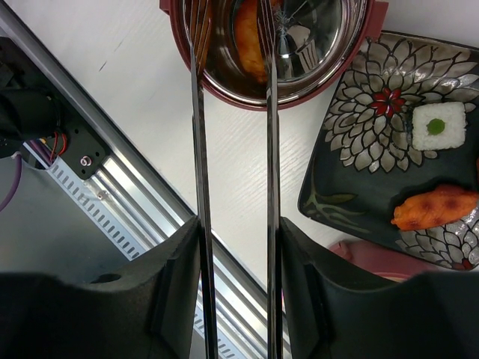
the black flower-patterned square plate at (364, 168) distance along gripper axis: 0.12 m
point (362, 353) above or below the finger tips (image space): below
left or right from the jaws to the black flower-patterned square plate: right
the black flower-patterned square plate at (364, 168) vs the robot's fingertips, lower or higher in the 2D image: higher
